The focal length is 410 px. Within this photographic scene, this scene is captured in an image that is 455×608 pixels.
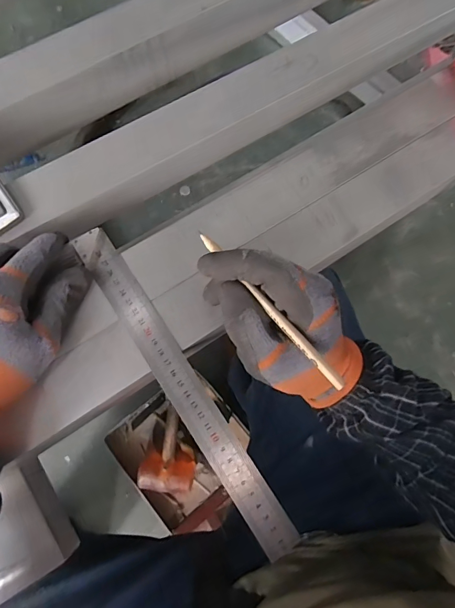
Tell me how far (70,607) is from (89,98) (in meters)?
0.525

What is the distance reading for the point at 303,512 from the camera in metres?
0.439

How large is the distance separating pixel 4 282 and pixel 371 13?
0.440 metres

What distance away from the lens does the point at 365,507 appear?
1.369 feet

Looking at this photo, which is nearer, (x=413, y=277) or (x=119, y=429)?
(x=119, y=429)

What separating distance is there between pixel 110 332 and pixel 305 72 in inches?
13.25

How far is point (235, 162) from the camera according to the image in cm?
110.0

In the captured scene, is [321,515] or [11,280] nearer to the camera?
[11,280]

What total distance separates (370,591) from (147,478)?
566 mm

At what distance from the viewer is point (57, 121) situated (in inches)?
17.07

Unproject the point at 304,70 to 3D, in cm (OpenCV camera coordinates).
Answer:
(8.2, -24.7, 43.0)

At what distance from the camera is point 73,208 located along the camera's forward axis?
0.372 meters

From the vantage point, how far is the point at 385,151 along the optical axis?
397mm

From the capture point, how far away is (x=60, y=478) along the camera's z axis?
880 millimetres

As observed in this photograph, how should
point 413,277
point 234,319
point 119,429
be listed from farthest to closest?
point 413,277
point 119,429
point 234,319

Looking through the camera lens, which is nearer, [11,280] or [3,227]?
[11,280]

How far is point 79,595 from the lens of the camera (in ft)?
1.374

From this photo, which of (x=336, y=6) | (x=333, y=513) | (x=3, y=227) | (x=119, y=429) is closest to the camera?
(x=3, y=227)

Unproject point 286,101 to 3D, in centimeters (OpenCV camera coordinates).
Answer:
(6.4, -21.9, 44.1)

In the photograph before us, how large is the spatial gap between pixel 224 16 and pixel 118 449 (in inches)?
28.69

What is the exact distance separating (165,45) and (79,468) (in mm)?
841

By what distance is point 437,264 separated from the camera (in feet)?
3.527

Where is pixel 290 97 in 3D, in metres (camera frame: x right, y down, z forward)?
(0.069, -0.223, 0.442)
